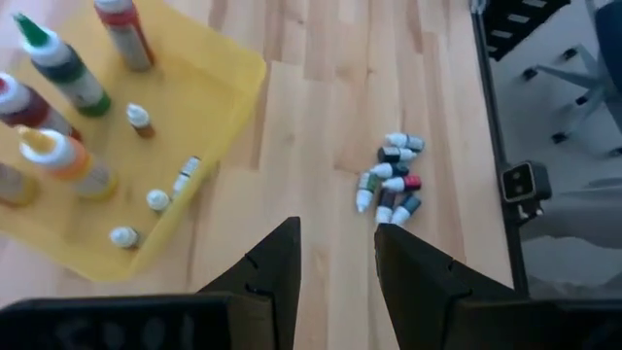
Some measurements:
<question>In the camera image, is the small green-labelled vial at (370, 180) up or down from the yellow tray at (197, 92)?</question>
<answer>down</answer>
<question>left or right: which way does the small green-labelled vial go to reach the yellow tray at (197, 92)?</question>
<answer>left</answer>
